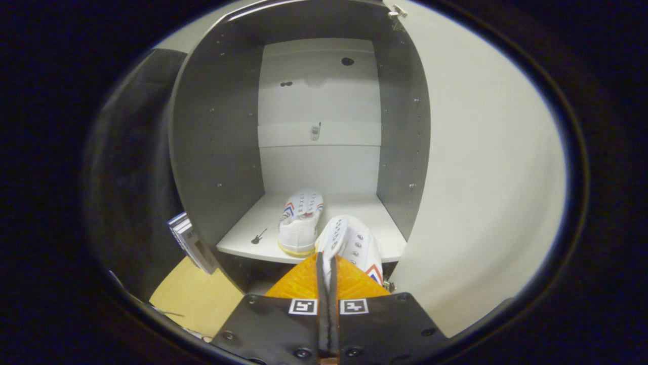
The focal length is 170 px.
Q1. What is the true 3D distance from the spot at (x=431, y=291) to the bottom shelf at (x=253, y=233)?
A1. I'd say 30.9 centimetres.

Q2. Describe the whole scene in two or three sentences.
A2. A wide-angle camera looks into an open cabinet with dark side panels and a pale back. A pair of white sneakers with colored stripes is at the bottom, and a gripper with orange fingers reaches toward one of them. A pale open door is on the right.

Q3. How much distance separates the camera from the spot at (x=431, y=291)?
A3. Around 13.6 centimetres.

Q4. 10 centimetres — is the bottom shelf at (x=253, y=233) closer than that to the camera?
A4. no

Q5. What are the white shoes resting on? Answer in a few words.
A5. The cabinet's white bottom shelf

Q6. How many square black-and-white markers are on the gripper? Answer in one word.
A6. Two

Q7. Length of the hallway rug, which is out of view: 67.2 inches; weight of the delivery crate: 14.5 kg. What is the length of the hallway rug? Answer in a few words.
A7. 67.2 inches

